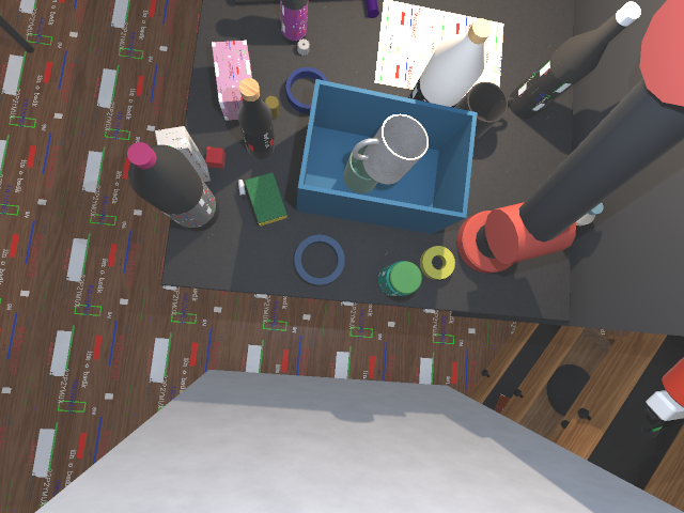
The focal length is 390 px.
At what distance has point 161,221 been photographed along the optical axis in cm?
146.7

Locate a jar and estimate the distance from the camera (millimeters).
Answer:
[400,279], 740 millimeters

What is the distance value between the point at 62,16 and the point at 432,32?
146.4cm

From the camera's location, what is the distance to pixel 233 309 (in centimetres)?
146.3

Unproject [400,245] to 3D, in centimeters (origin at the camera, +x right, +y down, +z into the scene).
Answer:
(12.6, -2.4, 85.2)

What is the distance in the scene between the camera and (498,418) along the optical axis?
1088 mm

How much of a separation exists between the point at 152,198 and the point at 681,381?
29.06 inches

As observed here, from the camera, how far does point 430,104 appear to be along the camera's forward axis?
28.05 inches

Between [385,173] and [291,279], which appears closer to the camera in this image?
[385,173]

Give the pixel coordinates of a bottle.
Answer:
(569, 64)

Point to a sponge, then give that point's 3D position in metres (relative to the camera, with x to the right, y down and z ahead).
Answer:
(266, 199), at (-0.152, -0.115, 0.793)

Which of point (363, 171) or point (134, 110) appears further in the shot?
point (134, 110)

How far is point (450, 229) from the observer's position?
870 mm

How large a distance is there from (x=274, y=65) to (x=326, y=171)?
0.861ft

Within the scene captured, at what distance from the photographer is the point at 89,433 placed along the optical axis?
53.35 inches

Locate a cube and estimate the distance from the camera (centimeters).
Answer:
(215, 157), 79.0 centimeters

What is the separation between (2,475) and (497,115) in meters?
1.85

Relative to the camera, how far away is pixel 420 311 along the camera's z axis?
5.094 feet

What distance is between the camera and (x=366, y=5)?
0.90 m

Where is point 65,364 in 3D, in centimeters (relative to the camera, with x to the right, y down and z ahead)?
(-96.2, 37.8, 137.0)
